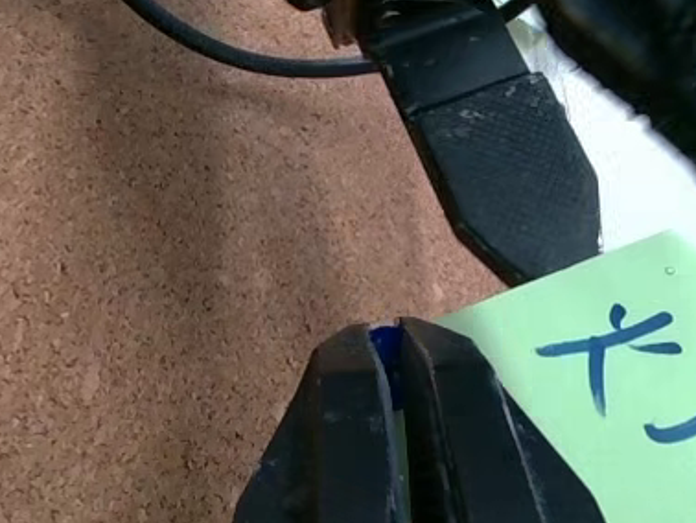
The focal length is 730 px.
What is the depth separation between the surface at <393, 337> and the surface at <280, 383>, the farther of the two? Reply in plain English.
Along the optical axis, the surface at <280, 383> lies beyond the surface at <393, 337> by 0.080 metres.

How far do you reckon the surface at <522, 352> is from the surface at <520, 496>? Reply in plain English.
The real-world distance between the surface at <522, 352> and the surface at <520, 496> is approximately 0.050 metres.

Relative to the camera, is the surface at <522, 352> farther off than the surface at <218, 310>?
no

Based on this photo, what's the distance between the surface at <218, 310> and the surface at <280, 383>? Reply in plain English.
Measured in 3D, the distance from the surface at <218, 310> to the surface at <280, 383> is 0.024 metres.

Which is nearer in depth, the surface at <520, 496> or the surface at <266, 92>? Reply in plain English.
In the comparison between the surface at <520, 496> and the surface at <266, 92>, the closer to the camera is the surface at <520, 496>.

